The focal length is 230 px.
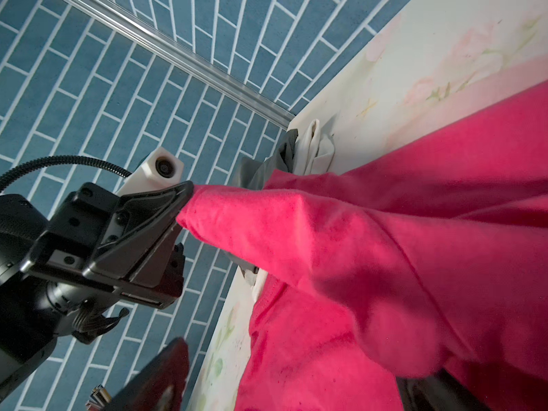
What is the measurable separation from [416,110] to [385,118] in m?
0.034

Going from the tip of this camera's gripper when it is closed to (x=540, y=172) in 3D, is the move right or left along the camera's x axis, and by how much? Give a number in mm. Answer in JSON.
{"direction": "right", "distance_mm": 100}

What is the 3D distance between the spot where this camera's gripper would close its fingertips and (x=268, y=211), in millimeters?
66

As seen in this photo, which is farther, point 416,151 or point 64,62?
point 64,62

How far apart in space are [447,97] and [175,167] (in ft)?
0.766

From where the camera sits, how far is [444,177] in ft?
0.404

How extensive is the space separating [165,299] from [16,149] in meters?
0.517

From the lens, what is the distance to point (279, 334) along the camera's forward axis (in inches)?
8.40

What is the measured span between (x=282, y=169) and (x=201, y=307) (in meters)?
0.403

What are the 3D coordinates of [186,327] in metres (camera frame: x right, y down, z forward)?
(-0.203, 0.268, 0.543)

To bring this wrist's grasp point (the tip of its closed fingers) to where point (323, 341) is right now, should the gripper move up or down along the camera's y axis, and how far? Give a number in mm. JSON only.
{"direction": "down", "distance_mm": 35}

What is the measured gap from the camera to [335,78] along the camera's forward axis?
0.368m

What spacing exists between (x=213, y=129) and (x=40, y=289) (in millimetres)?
447

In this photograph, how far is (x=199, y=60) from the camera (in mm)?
548

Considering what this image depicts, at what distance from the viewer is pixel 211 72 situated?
1.835ft

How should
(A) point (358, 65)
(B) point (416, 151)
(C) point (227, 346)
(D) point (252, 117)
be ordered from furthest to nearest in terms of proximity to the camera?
(D) point (252, 117) → (C) point (227, 346) → (A) point (358, 65) → (B) point (416, 151)

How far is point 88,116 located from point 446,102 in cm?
62.1

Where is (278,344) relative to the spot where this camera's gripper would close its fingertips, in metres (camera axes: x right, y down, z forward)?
(0.000, 0.066, 0.116)

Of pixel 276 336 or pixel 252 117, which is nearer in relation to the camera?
pixel 276 336

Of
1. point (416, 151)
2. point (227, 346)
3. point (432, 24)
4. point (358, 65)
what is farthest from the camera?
point (227, 346)

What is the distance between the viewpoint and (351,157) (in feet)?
0.765

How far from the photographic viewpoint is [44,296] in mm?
199

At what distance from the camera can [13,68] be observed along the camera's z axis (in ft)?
1.560

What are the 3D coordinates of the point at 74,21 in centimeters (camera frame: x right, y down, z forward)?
(-40.5, -35.0, 50.5)

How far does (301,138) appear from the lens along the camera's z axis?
1.075 ft

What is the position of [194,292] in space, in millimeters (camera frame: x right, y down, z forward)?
(-187, 193, 550)

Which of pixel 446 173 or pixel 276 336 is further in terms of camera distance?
pixel 276 336
